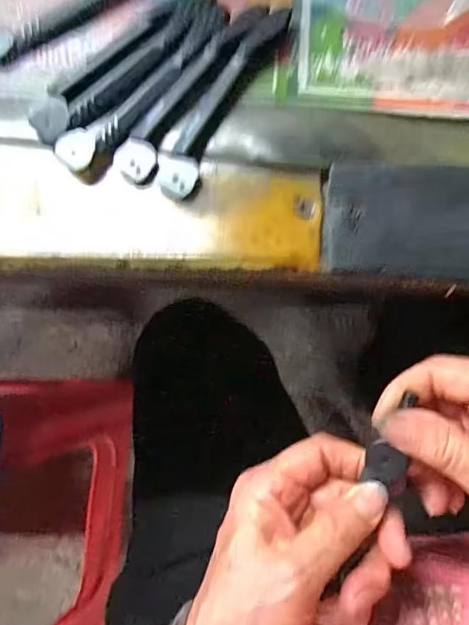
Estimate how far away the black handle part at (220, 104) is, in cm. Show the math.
Endpoints: (277, 8), (165, 196)
Actual span ≈ 10.0 cm
Span in the image = √((277 − 165)² + (196 − 8)²) = 219 px
Focal length ≈ 480 px
Distance = focal length × actual span / span in the image = 480 × 10.0 / 219 = 21.9 cm
